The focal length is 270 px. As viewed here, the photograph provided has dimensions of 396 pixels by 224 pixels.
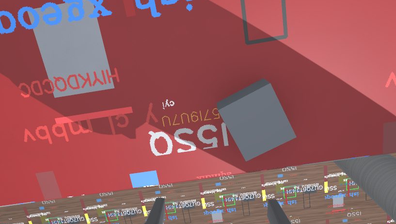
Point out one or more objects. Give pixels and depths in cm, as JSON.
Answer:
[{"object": "block", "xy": [256, 119], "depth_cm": 19.9}]

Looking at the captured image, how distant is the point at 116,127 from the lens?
0.226 m

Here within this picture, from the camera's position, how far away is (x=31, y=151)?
234mm

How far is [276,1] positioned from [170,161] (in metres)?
0.153

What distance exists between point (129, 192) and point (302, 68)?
1168 millimetres

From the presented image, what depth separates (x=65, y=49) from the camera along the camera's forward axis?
209mm

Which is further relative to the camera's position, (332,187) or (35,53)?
(332,187)

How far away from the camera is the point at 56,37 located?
20.7 centimetres

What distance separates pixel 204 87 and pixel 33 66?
0.136m

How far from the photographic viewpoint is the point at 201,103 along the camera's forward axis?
220mm

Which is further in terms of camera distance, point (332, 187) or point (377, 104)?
point (332, 187)

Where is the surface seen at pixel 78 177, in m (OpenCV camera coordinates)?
(-0.106, 0.058, 0.240)

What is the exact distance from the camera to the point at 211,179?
1.209m

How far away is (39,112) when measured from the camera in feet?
0.735

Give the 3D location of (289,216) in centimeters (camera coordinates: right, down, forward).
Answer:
(42.3, 48.4, 125.5)

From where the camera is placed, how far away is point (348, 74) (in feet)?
0.693

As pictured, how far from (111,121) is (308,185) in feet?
3.874
